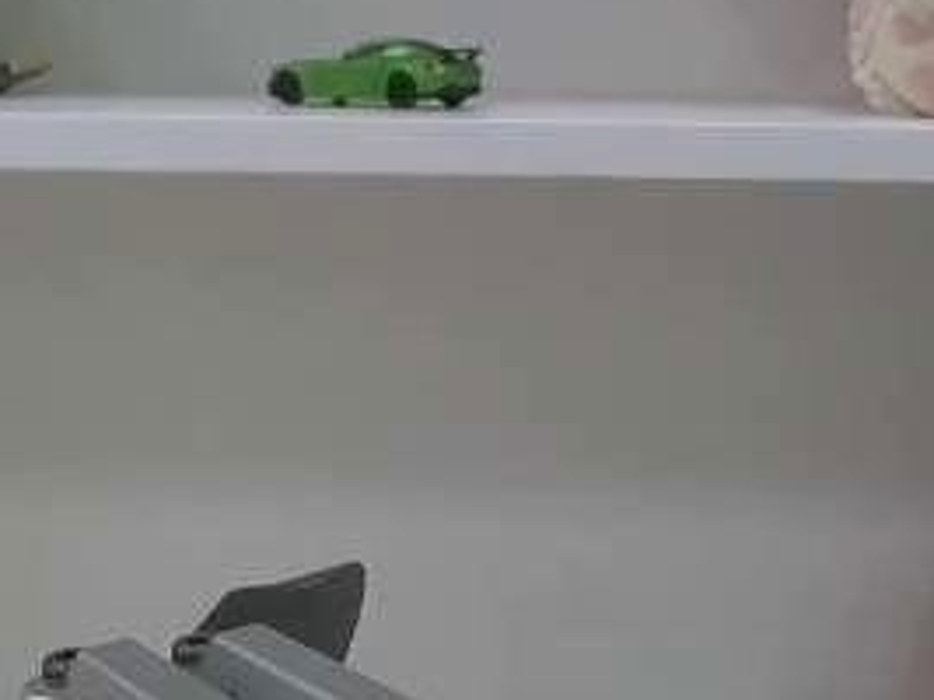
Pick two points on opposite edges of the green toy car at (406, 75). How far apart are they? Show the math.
Actual span ≈ 8.0 cm
Opposite edges: (271, 75), (484, 75)
Span in the image = 484 − 271 = 213 px
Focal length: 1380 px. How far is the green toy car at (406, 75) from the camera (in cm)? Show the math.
Distance = focal length × actual span ÷ span in the image = 1380 × 8.0 ÷ 213 = 51.8 cm
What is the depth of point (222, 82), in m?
0.671
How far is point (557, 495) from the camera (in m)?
0.704
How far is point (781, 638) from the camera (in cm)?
71.6
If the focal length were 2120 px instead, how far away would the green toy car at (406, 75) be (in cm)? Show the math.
Distance = focal length × actual span ÷ span in the image = 2120 × 8.0 ÷ 213 = 79.6 cm
